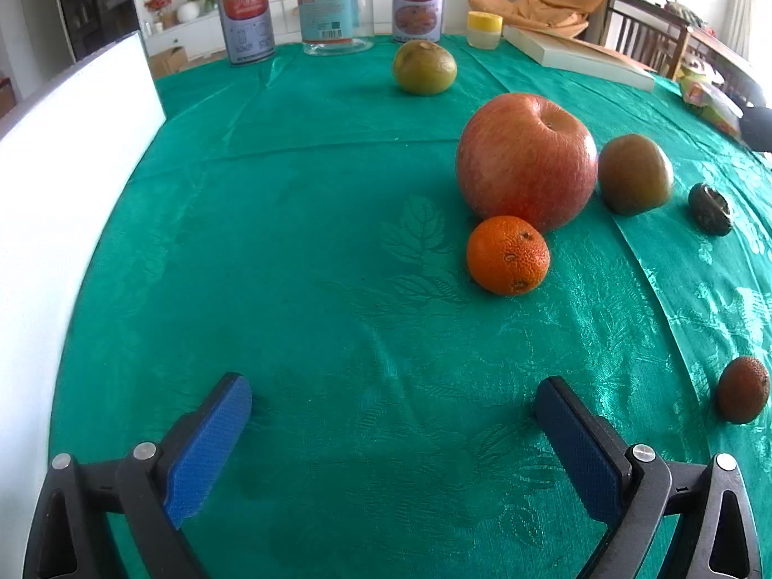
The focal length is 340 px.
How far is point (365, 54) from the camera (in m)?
0.327
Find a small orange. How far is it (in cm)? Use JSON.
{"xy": [507, 255], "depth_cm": 12.1}
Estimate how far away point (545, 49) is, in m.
0.318
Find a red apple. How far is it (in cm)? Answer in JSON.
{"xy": [526, 160], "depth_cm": 12.2}
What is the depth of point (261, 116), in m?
0.236
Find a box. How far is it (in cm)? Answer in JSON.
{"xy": [167, 62], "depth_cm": 168.6}
